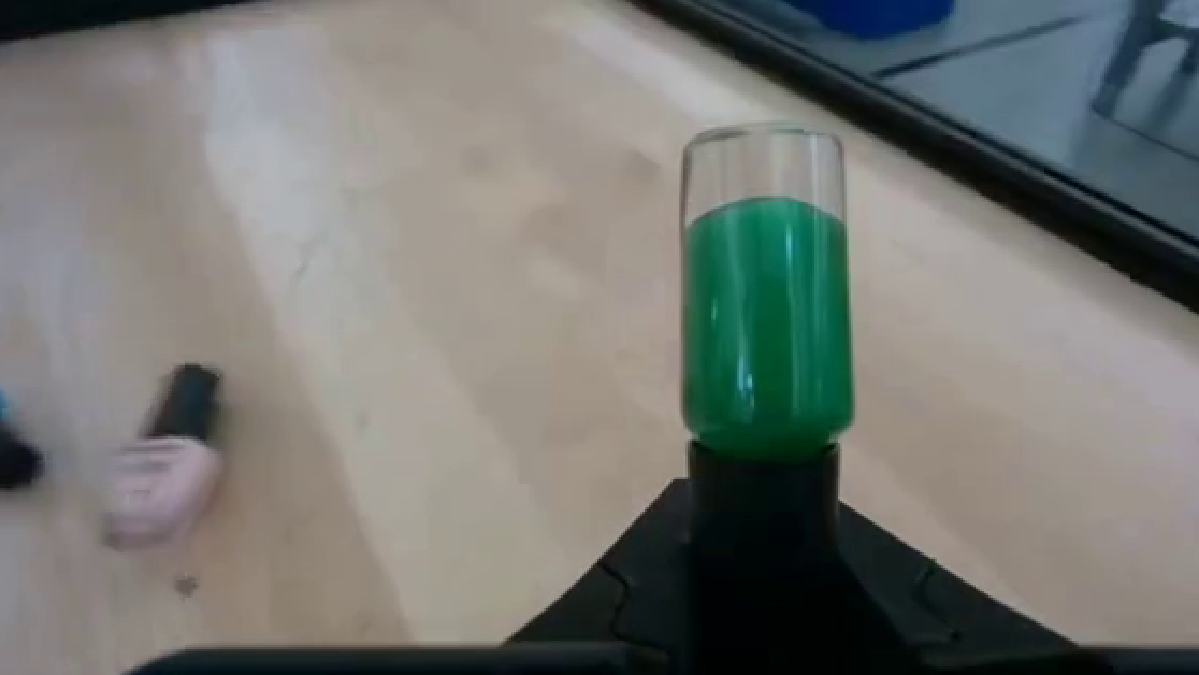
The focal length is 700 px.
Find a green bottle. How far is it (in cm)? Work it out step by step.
Pixel: (763, 233)
Endpoints: (761, 125), (769, 458)
Size in pixels = √((769 - 761)² + (458 - 125)²) = 333 px
Real size ≈ 3.6 cm
Depth = focal length · real size / size in pixels = 700 · 3.6 / 333 = 7.6 cm
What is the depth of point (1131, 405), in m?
0.234
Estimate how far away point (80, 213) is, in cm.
30.9
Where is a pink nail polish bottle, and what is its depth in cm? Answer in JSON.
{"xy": [166, 467], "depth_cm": 19.4}
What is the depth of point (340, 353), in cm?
24.8
